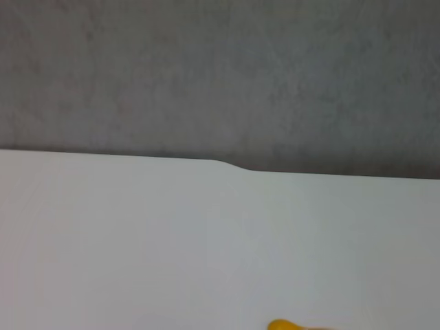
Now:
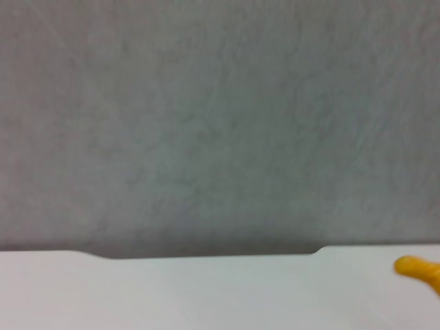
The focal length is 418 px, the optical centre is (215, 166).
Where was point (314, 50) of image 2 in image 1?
out of view
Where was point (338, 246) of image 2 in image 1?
out of view
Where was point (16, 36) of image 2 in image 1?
out of view
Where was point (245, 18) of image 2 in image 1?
out of view
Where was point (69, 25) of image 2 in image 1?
out of view
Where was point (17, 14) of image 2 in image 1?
out of view
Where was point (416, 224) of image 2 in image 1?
out of view
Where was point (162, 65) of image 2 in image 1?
out of view
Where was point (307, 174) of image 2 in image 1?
out of view
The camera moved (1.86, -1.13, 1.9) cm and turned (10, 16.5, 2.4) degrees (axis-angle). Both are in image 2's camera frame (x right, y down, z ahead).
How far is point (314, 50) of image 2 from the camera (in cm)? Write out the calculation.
In image 1: out of view, so can't triangulate
Depth ≈ 48.0 cm
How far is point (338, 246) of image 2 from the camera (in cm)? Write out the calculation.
In image 1: out of view, so can't triangulate
Depth ≈ 63.0 cm
